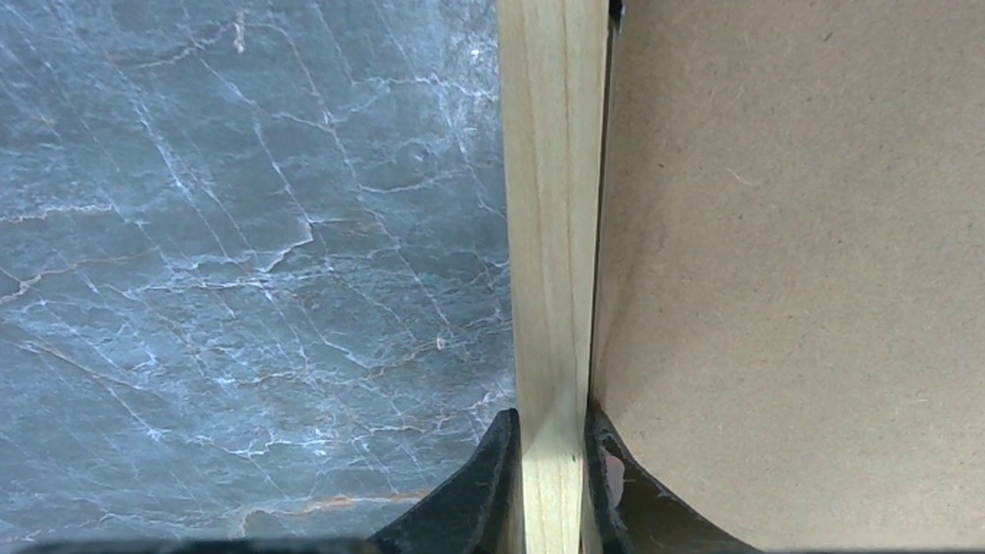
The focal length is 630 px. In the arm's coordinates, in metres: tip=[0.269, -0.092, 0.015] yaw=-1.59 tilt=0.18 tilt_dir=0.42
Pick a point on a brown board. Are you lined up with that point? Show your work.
Brown board: pixel (881, 309)
Going straight down, the gripper lands at: (554, 425)
Gap right in the image ≈ 0.063 m
Gap up in the image ≈ 0.038 m
Image right, in the arm's axes = (cos(yaw), sin(yaw)) = (cos(-1.59), sin(-1.59)) = (-0.019, -1.000)
Image up, in the arm's axes = (-sin(yaw), cos(yaw)) = (1.000, -0.019)
Move = gap right · image right + gap up · image up = 0.063 · (-0.019, -1.000) + 0.038 · (1.000, -0.019) = (0.037, -0.064) m
Goal = tip + move = (0.269, -0.092) + (0.037, -0.064) = (0.306, -0.156) m
Length of the move = √(0.037² + (-0.064)²) = 0.074 m
Lined up (within 0.02 m)? 0.074 ≥ 0.02, so no
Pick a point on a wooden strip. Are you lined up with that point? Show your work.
Wooden strip: pixel (571, 65)
Going straight down, the gripper lands at: (554, 425)
Gap right in the image ≈ 0.003 m
Gap up in the image ≈ 0.082 m
Image right, in the arm's axes = (cos(yaw), sin(yaw)) = (cos(-1.59), sin(-1.59)) = (-0.019, -1.000)
Image up, in the arm's axes = (-sin(yaw), cos(yaw)) = (1.000, -0.019)
Move = gap right · image right + gap up · image up = 0.003 · (-0.019, -1.000) + 0.082 · (1.000, -0.019) = (0.082, -0.005) m
Goal = tip + move = (0.269, -0.092) + (0.082, -0.005) = (0.351, -0.097) m
Length of the move = √(0.082² + (-0.005)²) = 0.082 m
Lined up (within 0.02 m)? 0.082 ≥ 0.02, so no
